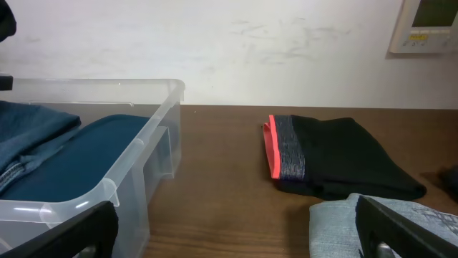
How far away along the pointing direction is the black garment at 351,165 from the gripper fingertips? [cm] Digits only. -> 22.0
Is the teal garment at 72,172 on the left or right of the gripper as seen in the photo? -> left
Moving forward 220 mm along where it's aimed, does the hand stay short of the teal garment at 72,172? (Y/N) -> N
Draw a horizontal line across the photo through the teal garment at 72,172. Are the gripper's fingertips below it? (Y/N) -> Y
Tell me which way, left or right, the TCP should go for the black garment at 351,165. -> right
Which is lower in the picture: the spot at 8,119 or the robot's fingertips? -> the robot's fingertips
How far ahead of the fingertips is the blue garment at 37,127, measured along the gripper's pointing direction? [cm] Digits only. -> 22.7
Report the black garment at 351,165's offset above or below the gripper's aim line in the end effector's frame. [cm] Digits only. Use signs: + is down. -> +12.3
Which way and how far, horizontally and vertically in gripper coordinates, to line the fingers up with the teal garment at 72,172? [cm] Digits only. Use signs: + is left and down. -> +18.9, +9.5
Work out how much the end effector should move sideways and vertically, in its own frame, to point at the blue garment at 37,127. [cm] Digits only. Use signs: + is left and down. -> +27.4, +6.6
